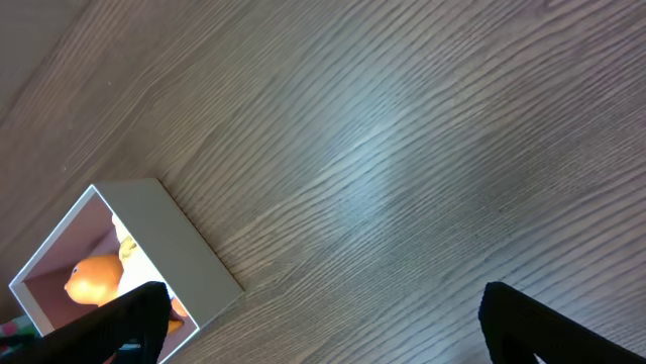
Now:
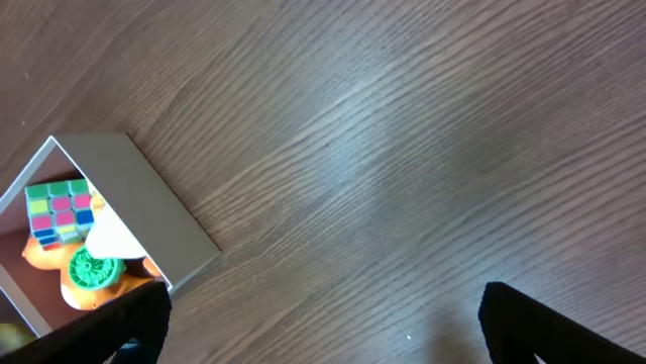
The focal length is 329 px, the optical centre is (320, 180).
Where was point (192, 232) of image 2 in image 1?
[217, 271]
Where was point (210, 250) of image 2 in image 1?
[234, 290]
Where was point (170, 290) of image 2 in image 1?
[196, 331]
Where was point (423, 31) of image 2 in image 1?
[435, 78]
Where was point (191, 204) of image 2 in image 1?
[216, 244]
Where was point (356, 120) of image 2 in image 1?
[374, 162]
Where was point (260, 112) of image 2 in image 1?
[282, 156]
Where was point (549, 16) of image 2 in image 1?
[557, 61]
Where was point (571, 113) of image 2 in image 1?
[587, 152]
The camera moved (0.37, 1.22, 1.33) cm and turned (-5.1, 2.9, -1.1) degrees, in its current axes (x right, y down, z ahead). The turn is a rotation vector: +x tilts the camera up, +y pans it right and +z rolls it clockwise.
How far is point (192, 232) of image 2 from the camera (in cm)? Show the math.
In image 1: (217, 271)
Lens distortion: small
Without the rotation = (217, 271) rotated by (5.1, -2.9, 1.1) degrees = (199, 239)
Parallax in x = 199 − 192 = 7 px, too small to triangulate
Estimated depth ≈ 39.2 cm
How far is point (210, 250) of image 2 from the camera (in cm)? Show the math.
In image 1: (234, 290)
Lens distortion: small
Without the rotation = (234, 290) rotated by (5.1, -2.9, 1.1) degrees = (217, 258)
Parallax in y = 258 − 250 = 8 px, too small to triangulate
Estimated depth ≈ 39.3 cm
